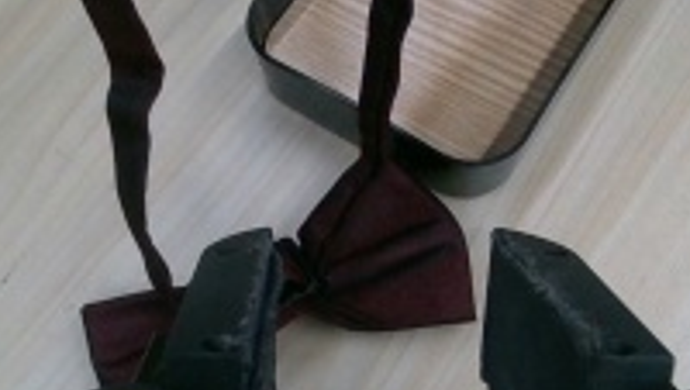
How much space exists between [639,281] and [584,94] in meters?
0.067

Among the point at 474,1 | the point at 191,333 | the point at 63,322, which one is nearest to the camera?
the point at 191,333

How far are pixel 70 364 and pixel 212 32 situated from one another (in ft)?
0.425

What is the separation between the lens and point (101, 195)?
26.0 cm

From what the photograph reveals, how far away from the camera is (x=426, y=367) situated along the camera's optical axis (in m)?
0.233

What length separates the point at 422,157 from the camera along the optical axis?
23.4 cm

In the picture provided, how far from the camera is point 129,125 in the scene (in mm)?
171

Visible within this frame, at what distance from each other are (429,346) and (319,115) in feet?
0.281

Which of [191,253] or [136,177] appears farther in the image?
[191,253]

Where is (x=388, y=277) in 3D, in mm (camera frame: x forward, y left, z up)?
(232, -13, -26)

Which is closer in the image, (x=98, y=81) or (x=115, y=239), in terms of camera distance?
(x=115, y=239)

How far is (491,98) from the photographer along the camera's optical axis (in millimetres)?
255

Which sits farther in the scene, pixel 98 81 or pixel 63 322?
pixel 98 81

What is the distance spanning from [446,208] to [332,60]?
0.067m

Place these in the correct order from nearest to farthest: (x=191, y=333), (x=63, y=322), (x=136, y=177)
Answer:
1. (x=191, y=333)
2. (x=136, y=177)
3. (x=63, y=322)

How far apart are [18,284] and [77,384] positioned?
0.042 m

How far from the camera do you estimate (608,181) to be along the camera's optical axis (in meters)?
0.253

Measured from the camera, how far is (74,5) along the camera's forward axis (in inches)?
11.38

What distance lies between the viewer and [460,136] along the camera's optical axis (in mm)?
251

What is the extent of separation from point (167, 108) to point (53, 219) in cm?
5.6

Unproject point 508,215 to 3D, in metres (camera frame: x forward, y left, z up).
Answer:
(0.250, -0.054, -0.007)

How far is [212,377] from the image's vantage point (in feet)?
0.241

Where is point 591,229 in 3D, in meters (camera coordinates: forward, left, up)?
(0.247, -0.080, -0.012)
